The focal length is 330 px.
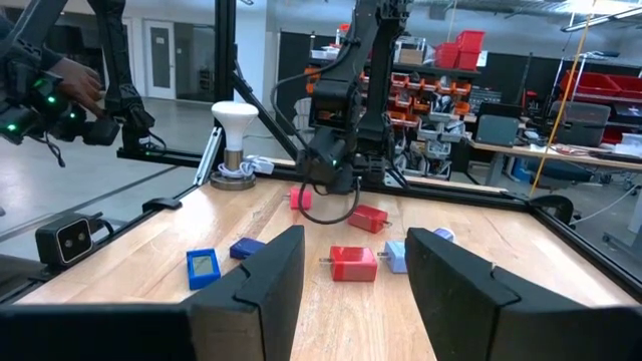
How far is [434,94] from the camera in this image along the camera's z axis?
2.21m

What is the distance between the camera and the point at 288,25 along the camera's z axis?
4.61 metres

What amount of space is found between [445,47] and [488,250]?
1.97m

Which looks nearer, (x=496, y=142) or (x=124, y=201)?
(x=496, y=142)

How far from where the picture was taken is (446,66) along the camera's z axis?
7.066ft

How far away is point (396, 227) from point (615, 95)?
4.47 m

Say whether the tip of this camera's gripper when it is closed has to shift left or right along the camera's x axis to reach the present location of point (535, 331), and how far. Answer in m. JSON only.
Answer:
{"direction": "right", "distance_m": 0.022}

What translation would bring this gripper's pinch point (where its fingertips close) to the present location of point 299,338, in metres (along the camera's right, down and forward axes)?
(-0.034, 0.134, 0.207)

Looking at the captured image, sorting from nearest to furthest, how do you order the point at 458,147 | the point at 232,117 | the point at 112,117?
the point at 232,117 < the point at 112,117 < the point at 458,147

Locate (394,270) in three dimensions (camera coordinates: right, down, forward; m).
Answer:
(0.097, 0.118, 0.439)

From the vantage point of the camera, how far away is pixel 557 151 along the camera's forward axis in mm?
2144

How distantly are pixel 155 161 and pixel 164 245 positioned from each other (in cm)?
44.8

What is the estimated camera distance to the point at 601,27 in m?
4.11

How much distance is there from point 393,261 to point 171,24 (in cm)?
564.2

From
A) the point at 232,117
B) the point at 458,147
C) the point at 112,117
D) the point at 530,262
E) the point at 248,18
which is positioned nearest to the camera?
the point at 530,262

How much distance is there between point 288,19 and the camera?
4.60 m

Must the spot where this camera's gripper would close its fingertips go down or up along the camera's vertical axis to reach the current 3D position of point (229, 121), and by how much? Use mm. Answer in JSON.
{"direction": "up", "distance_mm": 141}

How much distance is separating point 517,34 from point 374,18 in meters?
5.00

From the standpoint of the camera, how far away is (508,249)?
54.7cm

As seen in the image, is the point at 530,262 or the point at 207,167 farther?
the point at 207,167

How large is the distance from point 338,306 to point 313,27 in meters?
4.77

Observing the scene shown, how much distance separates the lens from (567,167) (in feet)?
8.86

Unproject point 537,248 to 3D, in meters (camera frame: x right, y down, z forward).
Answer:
(0.370, 0.113, 0.558)

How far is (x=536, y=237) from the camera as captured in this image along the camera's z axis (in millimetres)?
604

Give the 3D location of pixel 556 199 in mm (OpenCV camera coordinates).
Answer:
(514, 36, 711)

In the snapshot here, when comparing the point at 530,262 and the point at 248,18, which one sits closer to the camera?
the point at 530,262

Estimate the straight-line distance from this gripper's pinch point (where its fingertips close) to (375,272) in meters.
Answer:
0.33
